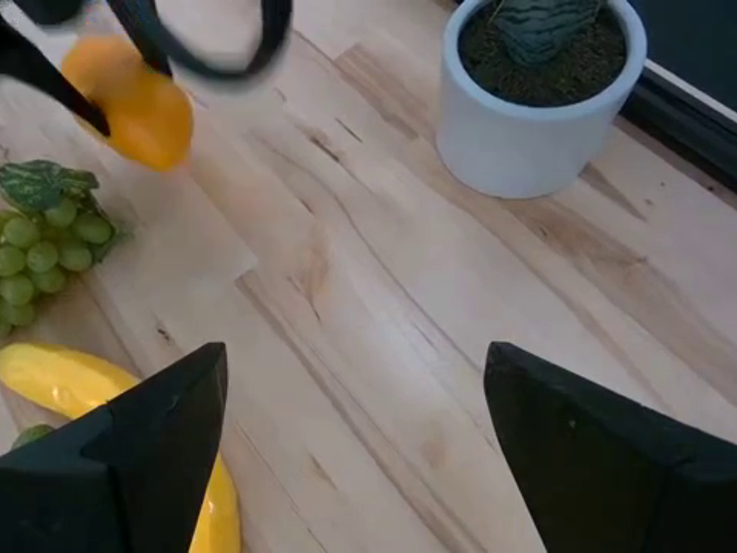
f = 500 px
Operator: Tapping the yellow banana on its left edge sends it which way, toward the centre or away from the centre of the image?
Robot: Toward the centre
Operator: Looking through the wrist camera, on which side of the gripper would you not find the yellow banana: right or left?
Robot: Right
Operator: If the wrist turned the camera toward the orange-yellow fruit @ <138, 97>, would it be turning left or right?
Robot: Left
